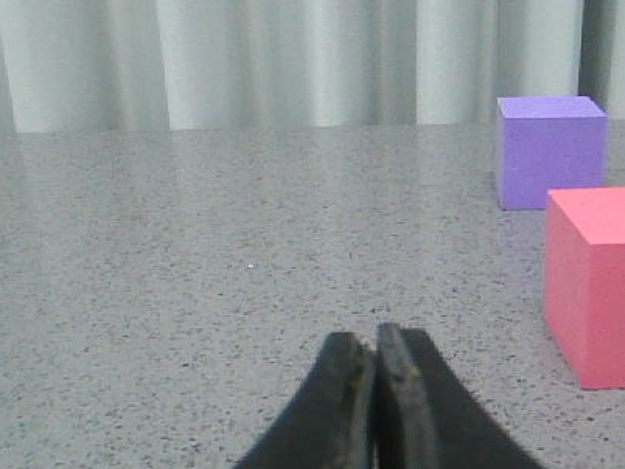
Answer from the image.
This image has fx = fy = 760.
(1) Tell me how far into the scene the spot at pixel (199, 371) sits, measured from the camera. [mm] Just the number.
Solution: 317
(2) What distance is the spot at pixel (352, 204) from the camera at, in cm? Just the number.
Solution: 49.8
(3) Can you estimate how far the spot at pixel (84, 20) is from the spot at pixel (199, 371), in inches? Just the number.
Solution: 19.5
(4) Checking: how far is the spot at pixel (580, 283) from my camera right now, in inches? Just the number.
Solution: 11.0
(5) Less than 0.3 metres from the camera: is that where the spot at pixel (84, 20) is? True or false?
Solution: false
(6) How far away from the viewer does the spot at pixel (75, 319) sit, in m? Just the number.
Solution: 0.369
